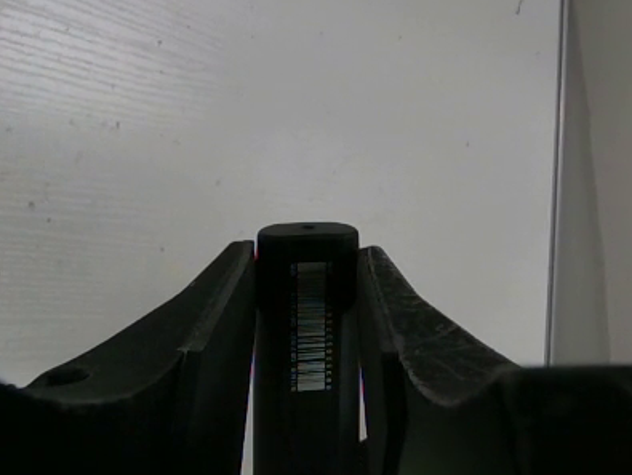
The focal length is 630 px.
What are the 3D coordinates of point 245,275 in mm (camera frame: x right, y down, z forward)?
(-14, 7, 126)

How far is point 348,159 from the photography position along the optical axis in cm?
43.2

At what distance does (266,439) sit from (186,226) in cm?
20.1

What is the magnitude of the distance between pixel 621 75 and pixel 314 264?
2.344 feet

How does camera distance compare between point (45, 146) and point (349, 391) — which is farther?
point (45, 146)

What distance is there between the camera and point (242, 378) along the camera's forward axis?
0.393 ft

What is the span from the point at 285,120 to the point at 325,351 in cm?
25.9

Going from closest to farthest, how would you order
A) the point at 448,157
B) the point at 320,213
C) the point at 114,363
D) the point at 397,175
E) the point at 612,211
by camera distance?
the point at 114,363 < the point at 320,213 < the point at 397,175 < the point at 448,157 < the point at 612,211

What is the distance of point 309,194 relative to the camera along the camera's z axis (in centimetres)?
40.6

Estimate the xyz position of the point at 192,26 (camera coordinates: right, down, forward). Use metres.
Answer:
(-0.067, -0.115, 0.335)

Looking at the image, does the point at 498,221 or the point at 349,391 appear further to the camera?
the point at 498,221

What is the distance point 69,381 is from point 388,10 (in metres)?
0.434

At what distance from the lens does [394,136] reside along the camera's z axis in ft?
1.533

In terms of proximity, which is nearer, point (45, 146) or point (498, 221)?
point (45, 146)

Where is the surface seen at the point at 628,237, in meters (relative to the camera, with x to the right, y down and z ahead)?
(0.360, 0.000, 0.713)

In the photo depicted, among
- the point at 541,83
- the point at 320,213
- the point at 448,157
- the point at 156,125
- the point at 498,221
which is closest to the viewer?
the point at 156,125

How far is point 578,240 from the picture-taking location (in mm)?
728

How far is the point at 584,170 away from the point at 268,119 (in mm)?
502

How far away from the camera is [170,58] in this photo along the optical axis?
1.072ft

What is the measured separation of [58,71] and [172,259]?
0.360ft

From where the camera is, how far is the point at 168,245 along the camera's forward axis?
33.3 cm

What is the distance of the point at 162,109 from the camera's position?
0.325m

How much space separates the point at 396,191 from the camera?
0.472 m
